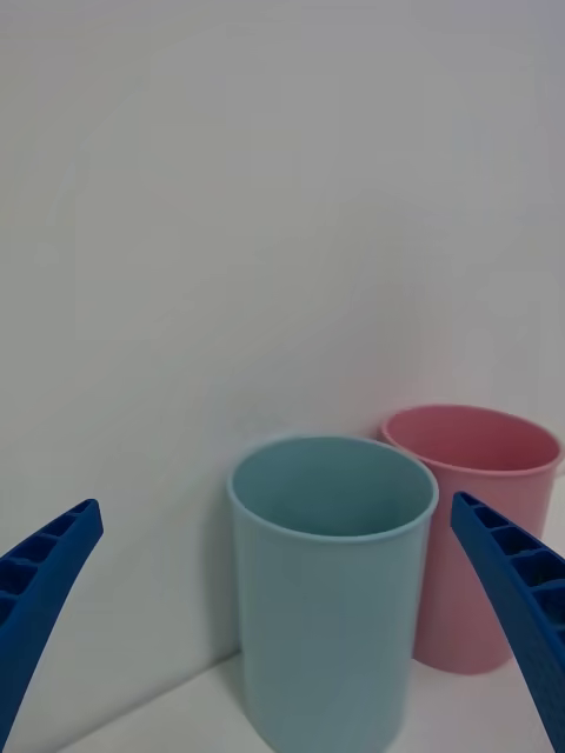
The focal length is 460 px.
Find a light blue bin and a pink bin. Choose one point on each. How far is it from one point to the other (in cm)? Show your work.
Light blue bin: pixel (330, 560), depth ~ 30.1 cm
Pink bin: pixel (482, 453), depth ~ 52.1 cm
Offset in the image plane ~ 19.8 cm
Depth offset = 52.1 - 30.1 = 22.0 cm
Straight-line distance = sqrt(offset in the image plane**2 + depth offset**2) = sqrt(19.8**2 + 22.0**2) = 29.6 cm
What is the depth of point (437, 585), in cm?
41.8
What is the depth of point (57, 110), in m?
0.291
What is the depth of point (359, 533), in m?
0.445
